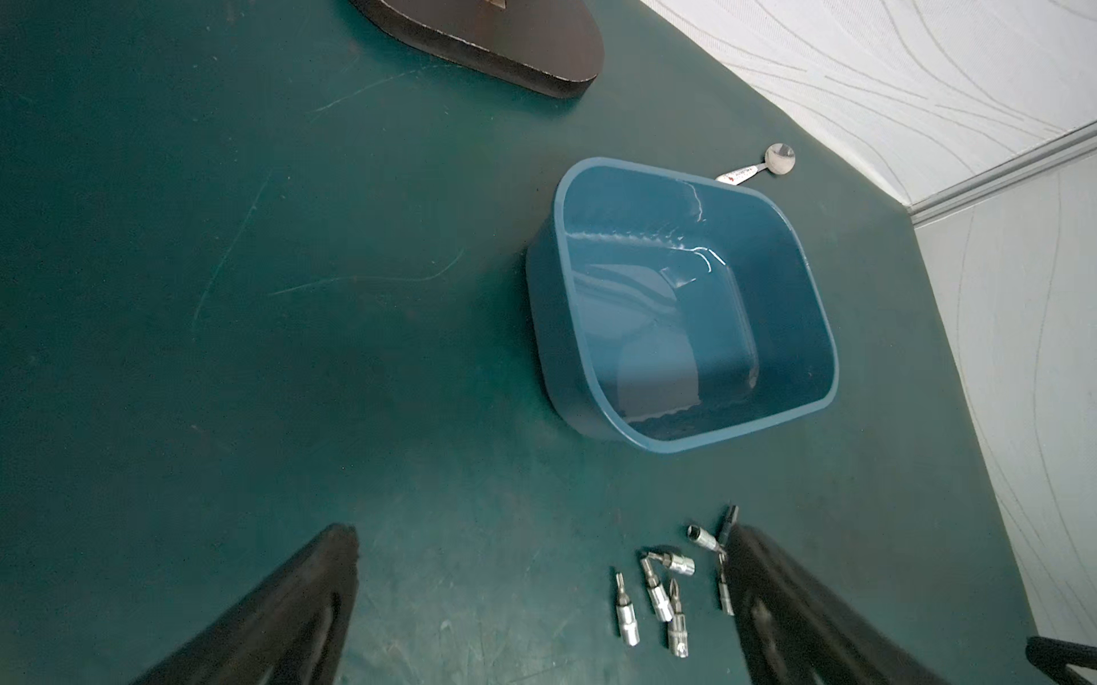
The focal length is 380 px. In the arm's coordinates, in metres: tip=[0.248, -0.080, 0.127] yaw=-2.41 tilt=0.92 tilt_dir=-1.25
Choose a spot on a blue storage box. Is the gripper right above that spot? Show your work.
Blue storage box: at (687, 353)
Going straight down, the gripper lands at: (433, 517)
Error right in the image ≈ 0.189 m
Error up in the image ≈ 0.107 m
Image right, in the arm's axes = (cos(yaw), sin(yaw)) = (cos(-2.41), sin(-2.41)) = (-0.744, -0.668)
Image up, in the arm's axes = (-sin(yaw), cos(yaw)) = (0.668, -0.744)
Move = error right × image right + error up × image up = 0.189 × (-0.744, -0.668) + 0.107 × (0.668, -0.744) = (-0.069, -0.206) m
Target = tip + move = (0.248, -0.080) + (-0.069, -0.206) = (0.179, -0.286) m
Length of the move = √((-0.069)² + (-0.206)²) = 0.217 m
Lined up (within 0.02 m)? 0.217 ≥ 0.02, so no
